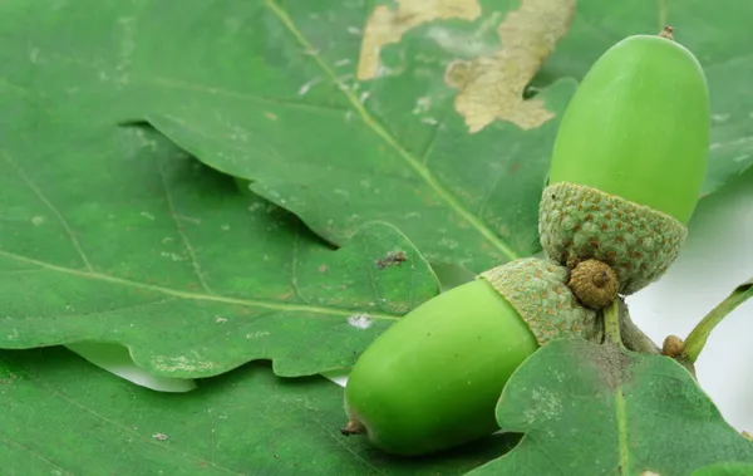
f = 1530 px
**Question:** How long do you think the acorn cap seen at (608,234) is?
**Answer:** about 1.5 cm

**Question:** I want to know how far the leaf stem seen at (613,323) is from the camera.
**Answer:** about 16.1 cm

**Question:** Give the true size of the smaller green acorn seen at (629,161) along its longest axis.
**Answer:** about 2.8 cm

